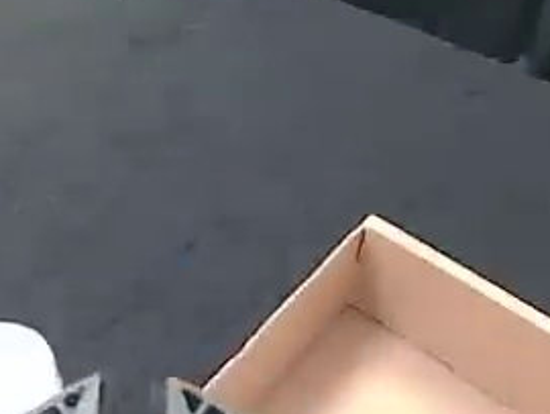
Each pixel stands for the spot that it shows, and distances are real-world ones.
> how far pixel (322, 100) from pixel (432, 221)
8.8 cm
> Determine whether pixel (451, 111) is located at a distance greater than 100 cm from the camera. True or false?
false
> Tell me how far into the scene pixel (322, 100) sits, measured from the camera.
46.6 cm
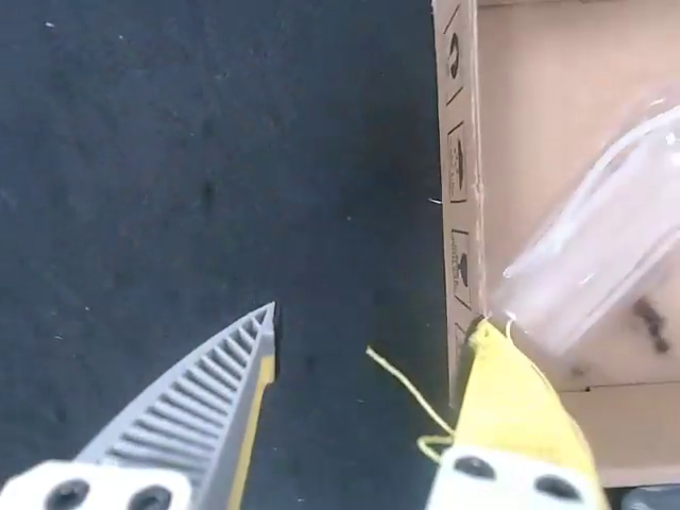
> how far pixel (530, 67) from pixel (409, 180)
5.5 cm
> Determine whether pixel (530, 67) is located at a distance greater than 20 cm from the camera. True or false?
false
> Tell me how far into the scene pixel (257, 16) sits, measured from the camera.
17.0 cm
